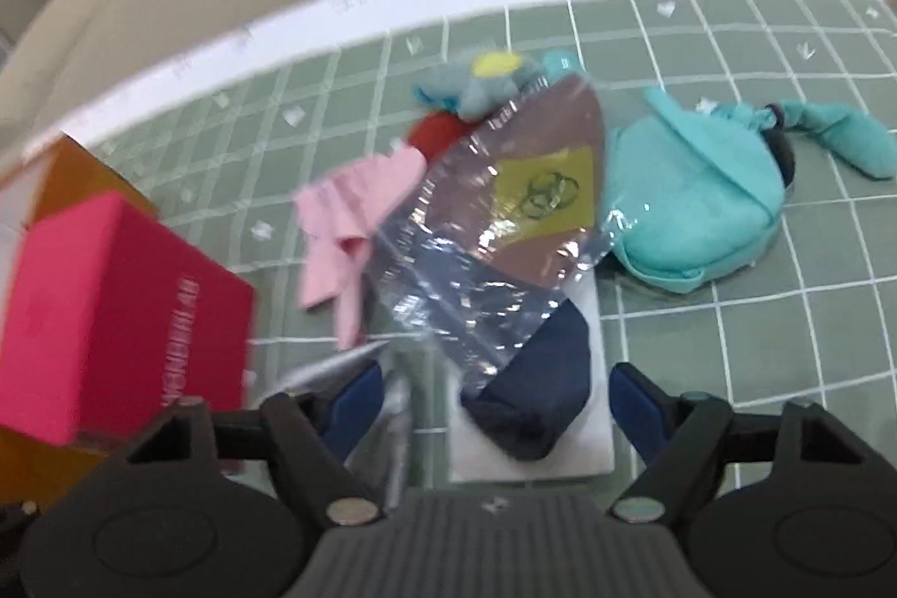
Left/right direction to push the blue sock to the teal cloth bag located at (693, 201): right.
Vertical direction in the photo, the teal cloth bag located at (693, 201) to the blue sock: down.
